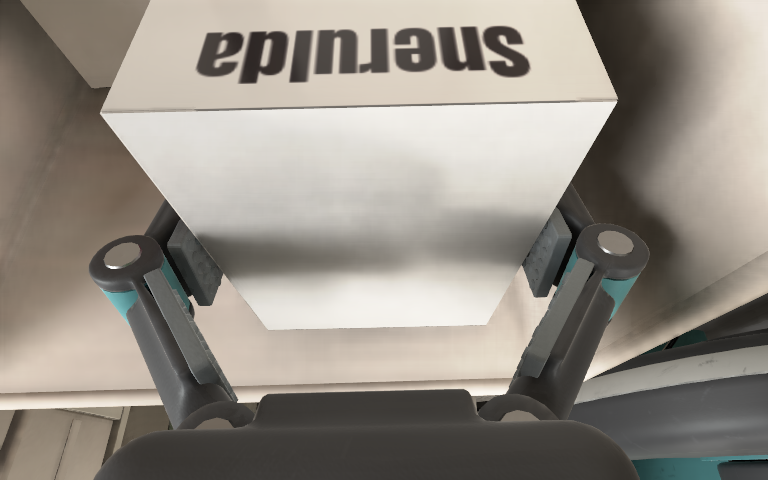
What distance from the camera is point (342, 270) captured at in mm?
121

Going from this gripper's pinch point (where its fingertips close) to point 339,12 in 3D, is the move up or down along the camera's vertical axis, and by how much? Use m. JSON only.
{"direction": "up", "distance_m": 0.025}

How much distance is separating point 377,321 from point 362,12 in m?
0.107

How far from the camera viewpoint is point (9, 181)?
0.741 feet

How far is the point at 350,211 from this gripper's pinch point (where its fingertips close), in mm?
42

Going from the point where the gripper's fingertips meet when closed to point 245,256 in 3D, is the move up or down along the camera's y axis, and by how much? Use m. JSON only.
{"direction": "down", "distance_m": 0.023}

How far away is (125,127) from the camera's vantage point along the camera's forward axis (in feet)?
0.236

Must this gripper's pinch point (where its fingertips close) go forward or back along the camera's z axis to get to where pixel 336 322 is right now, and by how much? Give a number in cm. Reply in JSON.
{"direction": "forward", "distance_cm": 2.3}

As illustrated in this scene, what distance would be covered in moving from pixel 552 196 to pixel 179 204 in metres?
0.081

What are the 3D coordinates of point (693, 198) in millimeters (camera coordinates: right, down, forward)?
(71, -10, 97)

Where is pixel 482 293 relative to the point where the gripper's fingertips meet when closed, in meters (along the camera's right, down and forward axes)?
(0.036, 0.036, 0.002)

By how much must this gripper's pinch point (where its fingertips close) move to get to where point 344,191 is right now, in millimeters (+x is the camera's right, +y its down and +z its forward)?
(-4, 9, -46)

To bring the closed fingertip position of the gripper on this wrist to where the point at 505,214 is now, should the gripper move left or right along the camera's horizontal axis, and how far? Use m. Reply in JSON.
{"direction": "right", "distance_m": 0.032}

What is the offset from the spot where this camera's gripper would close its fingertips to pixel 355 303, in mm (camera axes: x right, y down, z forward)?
(-6, 40, 7)

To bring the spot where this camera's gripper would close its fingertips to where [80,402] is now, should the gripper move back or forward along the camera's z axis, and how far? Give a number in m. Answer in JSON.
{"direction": "forward", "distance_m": 0.049}

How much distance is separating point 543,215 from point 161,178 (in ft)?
0.271

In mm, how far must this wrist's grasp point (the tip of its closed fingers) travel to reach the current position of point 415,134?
61

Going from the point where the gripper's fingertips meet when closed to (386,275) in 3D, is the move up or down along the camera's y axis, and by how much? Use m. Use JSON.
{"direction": "down", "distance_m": 0.029}

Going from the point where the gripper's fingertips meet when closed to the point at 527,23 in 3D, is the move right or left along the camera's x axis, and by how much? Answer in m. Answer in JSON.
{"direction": "right", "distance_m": 0.031}

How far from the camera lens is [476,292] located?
13.6 cm
